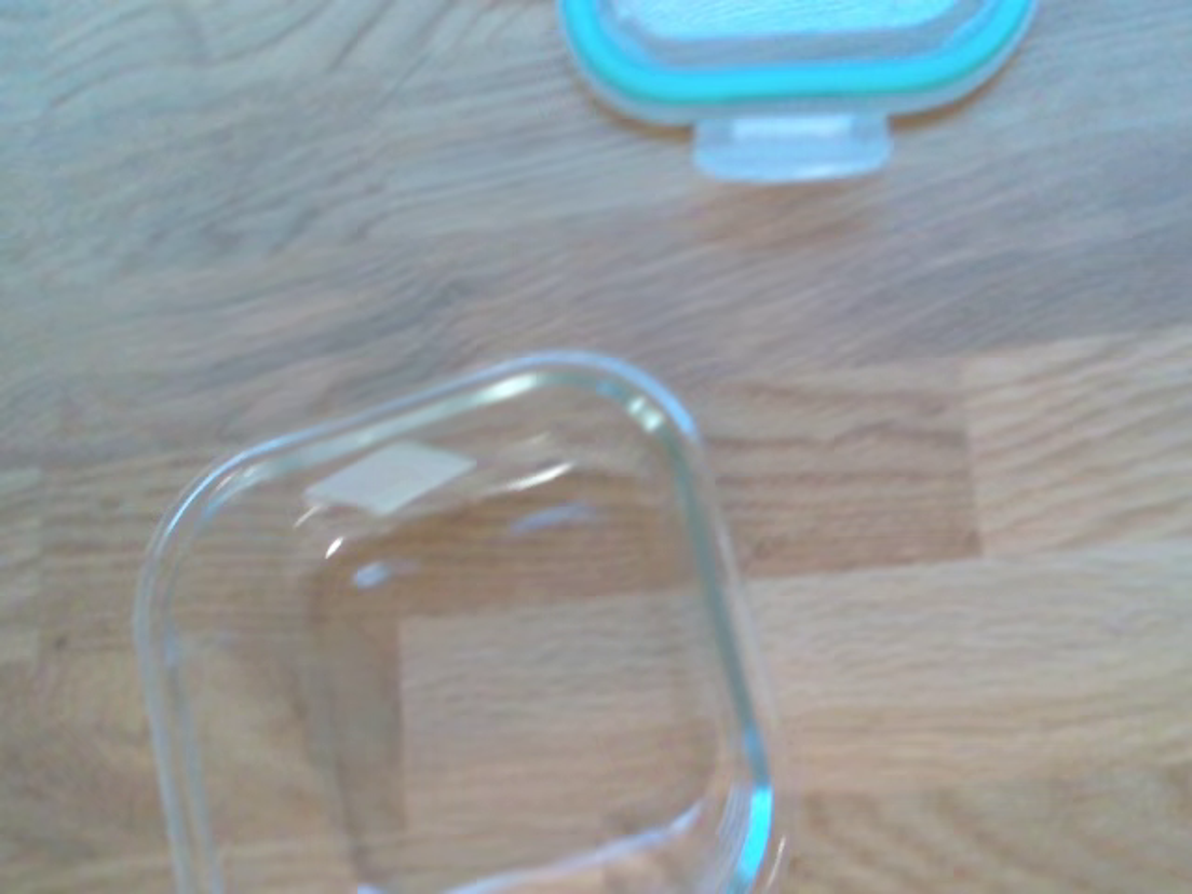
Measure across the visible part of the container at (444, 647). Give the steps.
True size ≈ 15.9 cm
Edges: (149, 706), (743, 608)
Size in pixels = sqrt((743 - 149)^2 + (706 - 608)^2) = 602 px
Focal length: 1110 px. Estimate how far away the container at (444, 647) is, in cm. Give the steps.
Depth = focal length * true size / size in pixels = 1110 * 15.9 / 602 = 29.3 cm
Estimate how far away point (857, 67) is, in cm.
29.5
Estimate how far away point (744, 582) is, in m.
0.28
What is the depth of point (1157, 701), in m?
0.27
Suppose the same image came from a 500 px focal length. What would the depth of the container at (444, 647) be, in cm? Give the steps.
Depth = focal length * true size / size in pixels = 500 * 15.9 / 602 = 13.2 cm
